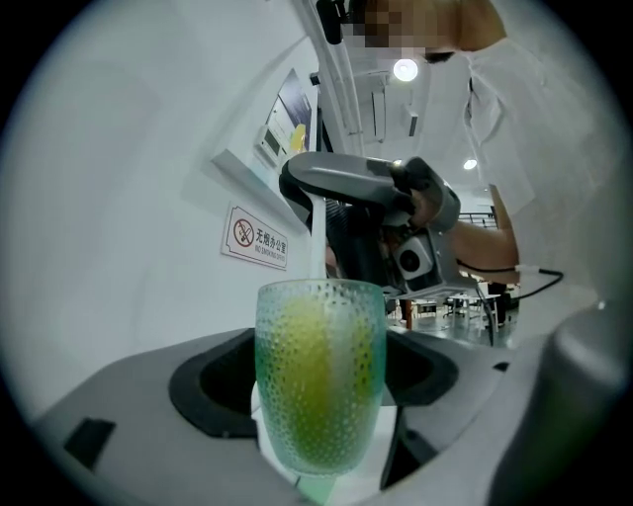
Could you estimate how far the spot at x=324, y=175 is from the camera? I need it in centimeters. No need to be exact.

9 cm

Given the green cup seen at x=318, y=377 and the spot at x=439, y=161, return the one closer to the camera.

the green cup seen at x=318, y=377

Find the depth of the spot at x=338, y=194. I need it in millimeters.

104 mm

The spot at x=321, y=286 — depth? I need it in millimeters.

69 mm

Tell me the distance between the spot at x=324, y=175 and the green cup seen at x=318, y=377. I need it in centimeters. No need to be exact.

12 cm

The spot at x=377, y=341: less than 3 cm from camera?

no

